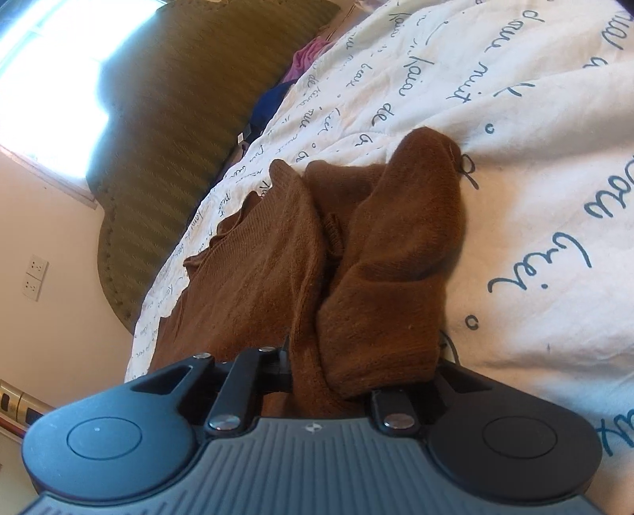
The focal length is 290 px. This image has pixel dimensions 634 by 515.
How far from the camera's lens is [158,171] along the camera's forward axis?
0.98 m

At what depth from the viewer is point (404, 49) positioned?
201 mm

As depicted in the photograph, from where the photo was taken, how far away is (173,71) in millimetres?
960

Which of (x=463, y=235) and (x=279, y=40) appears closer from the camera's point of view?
(x=463, y=235)

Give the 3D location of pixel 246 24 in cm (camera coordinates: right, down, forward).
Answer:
(-33.7, -122.1, 110.0)

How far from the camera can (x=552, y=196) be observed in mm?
76

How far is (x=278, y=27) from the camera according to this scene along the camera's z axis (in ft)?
3.91

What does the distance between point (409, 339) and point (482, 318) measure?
1.24 inches

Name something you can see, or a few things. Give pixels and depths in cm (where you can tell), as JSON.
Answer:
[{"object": "garment", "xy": [258, 277]}, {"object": "headboard", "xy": [190, 118], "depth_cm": 102.7}]

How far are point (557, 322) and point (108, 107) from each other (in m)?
1.35

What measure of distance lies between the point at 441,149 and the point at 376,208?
0.120 ft

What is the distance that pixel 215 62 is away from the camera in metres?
1.05

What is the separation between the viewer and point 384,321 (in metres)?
0.09

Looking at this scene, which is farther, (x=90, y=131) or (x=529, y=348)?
(x=90, y=131)

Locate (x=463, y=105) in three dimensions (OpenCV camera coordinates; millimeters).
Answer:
(74, -78, 116)

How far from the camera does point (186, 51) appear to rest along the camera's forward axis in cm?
97.1

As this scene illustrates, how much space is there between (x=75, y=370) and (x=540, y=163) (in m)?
1.37

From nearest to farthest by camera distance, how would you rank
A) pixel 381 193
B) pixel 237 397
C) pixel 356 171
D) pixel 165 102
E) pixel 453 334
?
1. pixel 237 397
2. pixel 453 334
3. pixel 381 193
4. pixel 356 171
5. pixel 165 102
